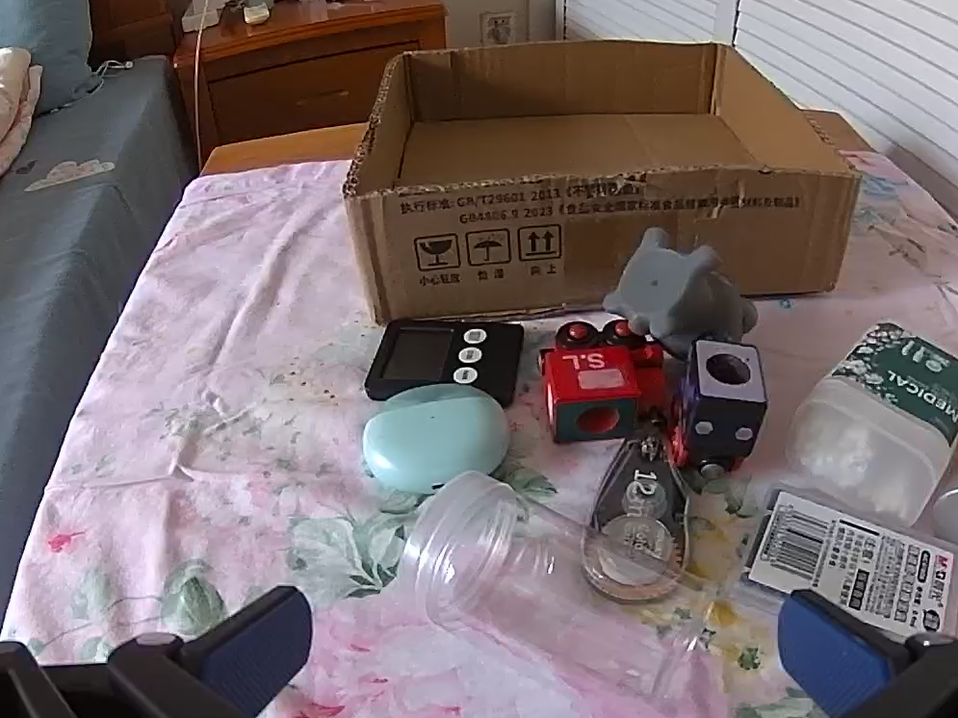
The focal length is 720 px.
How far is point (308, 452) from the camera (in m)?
0.30
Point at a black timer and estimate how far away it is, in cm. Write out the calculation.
Location: (445, 361)
Edges: (373, 359), (518, 364)
Span in pixels = √((518 − 373)² + (364 − 359)²) = 145 px
Real span ≈ 6.9 cm
Depth = focal length × real span / span in pixels = 720 × 6.9 / 145 = 34.3 cm
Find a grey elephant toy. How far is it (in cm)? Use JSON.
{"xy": [686, 294], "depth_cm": 28.0}
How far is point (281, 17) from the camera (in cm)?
106.0
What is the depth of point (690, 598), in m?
0.25
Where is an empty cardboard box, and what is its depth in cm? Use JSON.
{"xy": [604, 231], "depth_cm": 33.1}
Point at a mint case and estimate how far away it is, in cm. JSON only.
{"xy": [435, 443], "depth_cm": 28.0}
